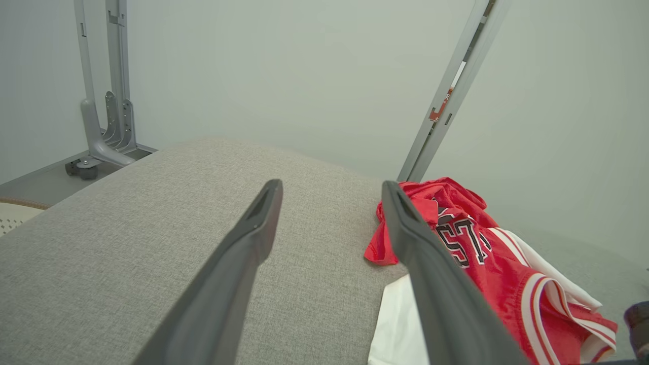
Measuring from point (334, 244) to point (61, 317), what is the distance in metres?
0.248

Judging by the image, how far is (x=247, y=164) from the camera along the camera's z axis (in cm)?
42.4

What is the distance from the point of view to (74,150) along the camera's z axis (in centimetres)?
74.9

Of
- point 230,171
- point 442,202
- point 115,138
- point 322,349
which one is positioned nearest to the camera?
point 322,349

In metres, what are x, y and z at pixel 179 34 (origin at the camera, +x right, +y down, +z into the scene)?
(-0.437, -0.427, 0.734)

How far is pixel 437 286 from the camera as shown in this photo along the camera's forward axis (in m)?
0.064

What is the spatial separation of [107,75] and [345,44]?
0.796 meters

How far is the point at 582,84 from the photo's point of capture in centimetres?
63.3

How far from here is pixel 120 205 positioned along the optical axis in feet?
0.926

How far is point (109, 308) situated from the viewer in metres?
0.189

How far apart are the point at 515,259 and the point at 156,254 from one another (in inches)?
16.37

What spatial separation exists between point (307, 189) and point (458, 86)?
0.567 m

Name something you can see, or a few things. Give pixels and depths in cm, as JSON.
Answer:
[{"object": "garment", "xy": [481, 253], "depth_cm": 29.3}]

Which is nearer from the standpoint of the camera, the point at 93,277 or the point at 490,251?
the point at 93,277

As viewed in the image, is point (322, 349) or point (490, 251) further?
point (490, 251)

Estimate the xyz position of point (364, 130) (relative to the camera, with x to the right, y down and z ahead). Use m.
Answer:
(0.127, -0.140, 0.778)

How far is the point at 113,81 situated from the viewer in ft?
2.653

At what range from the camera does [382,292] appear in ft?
0.856
